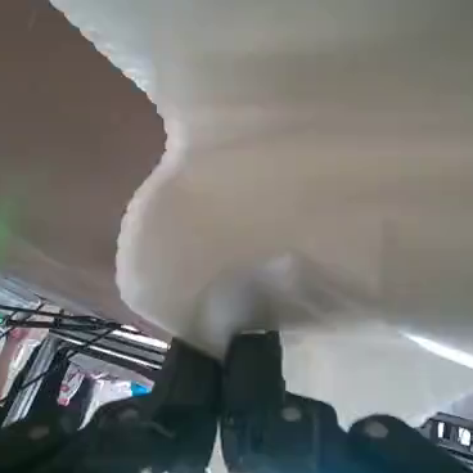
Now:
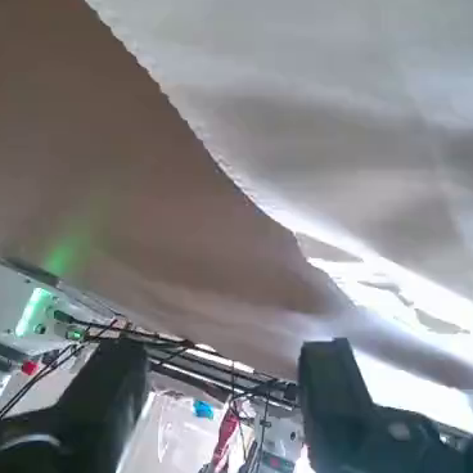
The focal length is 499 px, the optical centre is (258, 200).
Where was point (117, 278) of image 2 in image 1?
[33, 260]
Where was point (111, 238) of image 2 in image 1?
[17, 220]
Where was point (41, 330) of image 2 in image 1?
out of view
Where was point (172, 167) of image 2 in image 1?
[55, 152]
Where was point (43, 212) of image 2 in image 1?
out of view
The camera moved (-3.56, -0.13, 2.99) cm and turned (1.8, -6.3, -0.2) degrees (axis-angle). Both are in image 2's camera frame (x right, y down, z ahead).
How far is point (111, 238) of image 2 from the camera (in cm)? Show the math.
Match in image 1: (17, 220)
Lens distortion: small
Without the rotation = (17, 220) rotated by (-1.8, 6.3, 0.2) degrees = (81, 234)
Parallax in x = 81 - 111 = -30 px
Pixels from centre = 81 - 258 = -177 px
Depth = (focal length * move right - pixels from centre * move ahead) / parallax = (499 * (-3.56) - (-177) * 2.99) / (-30) = (-1776.44 - (-529.23)) / (-30) = -1247.21 / (-30) = 41.6 cm
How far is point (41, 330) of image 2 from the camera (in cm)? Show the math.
Match in image 1: out of view, so can't triangulate
Depth by eye ≈ 77.5 cm
